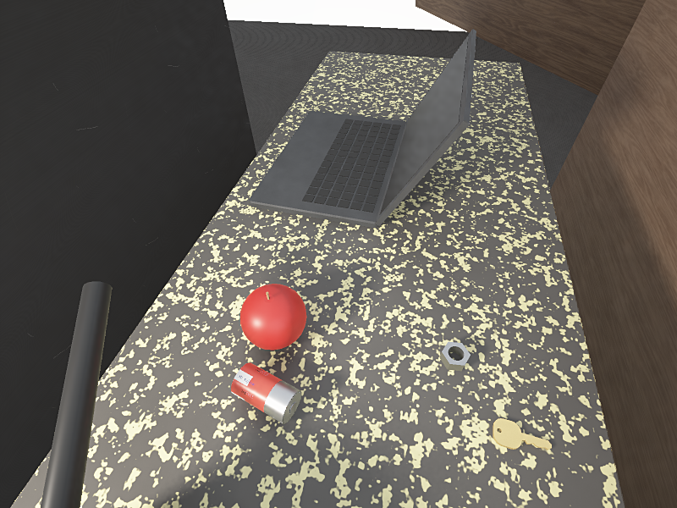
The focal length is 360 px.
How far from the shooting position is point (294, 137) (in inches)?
27.10

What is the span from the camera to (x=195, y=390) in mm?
377

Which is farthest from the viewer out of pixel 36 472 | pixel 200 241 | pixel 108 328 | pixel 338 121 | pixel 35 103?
pixel 108 328

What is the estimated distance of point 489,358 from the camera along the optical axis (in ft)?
1.290

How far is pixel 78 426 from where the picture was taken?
25.8cm

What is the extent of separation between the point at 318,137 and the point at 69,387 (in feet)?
1.798

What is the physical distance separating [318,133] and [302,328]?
437mm

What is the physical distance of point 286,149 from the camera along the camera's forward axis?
0.661m

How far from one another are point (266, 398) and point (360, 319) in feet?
0.465

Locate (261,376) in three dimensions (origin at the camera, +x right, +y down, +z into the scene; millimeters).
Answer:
(-74, 118, 353)

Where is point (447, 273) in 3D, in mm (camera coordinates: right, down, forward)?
(141, 26, 473)

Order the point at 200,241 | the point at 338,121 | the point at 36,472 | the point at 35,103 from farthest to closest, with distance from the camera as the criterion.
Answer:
the point at 338,121 → the point at 35,103 → the point at 200,241 → the point at 36,472

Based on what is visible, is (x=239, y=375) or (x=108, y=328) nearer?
(x=239, y=375)

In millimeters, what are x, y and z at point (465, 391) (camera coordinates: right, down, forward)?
(129, 139, 370)

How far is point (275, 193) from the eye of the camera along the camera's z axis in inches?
22.65

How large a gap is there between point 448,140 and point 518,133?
38.8 centimetres

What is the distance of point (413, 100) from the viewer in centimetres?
80.7

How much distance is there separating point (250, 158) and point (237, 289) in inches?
37.43

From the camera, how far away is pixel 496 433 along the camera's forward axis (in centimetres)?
33.9

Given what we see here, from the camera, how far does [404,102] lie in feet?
2.632

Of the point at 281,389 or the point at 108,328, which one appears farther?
the point at 108,328

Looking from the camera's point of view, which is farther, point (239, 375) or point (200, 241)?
point (200, 241)

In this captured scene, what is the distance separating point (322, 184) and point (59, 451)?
0.451 metres
